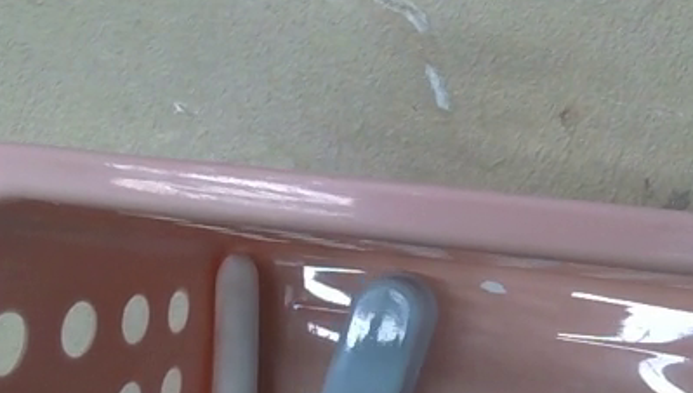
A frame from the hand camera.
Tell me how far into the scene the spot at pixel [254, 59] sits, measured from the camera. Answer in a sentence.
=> The spot at pixel [254, 59] is at a depth of 163 millimeters.
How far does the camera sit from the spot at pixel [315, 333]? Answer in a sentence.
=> The depth of the spot at pixel [315, 333] is 154 millimeters.
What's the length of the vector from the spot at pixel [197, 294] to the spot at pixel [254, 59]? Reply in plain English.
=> Straight-line distance, the spot at pixel [197, 294] to the spot at pixel [254, 59]: 51 millimeters.
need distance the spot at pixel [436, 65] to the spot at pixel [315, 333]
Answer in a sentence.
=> The 3D distance between the spot at pixel [436, 65] and the spot at pixel [315, 333] comes to 60 millimeters.
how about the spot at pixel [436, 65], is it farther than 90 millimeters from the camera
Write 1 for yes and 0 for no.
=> 1
